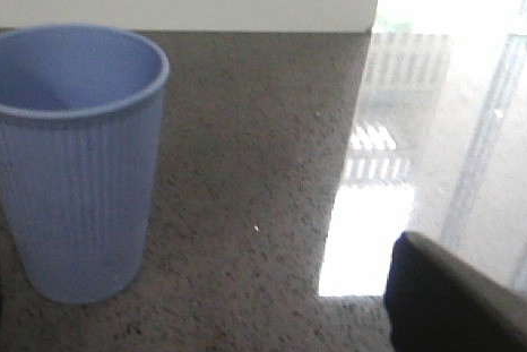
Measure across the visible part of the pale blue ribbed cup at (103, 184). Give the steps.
Physical size ≈ 12.5 cm
Opposite edges: (45, 26), (136, 274)
Size in the image = sqrt((136 - 45)^2 + (274 - 26)^2) = 264 px
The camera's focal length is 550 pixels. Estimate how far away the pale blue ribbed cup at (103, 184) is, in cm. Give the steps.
Depth = focal length * physical size / size in the image = 550 * 12.5 / 264 = 26.0 cm
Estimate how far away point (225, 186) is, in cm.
33.8
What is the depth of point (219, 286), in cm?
26.9
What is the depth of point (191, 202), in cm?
32.3
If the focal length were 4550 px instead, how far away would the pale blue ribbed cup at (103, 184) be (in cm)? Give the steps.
Depth = focal length * physical size / size in the image = 4550 * 12.5 / 264 = 215.4 cm
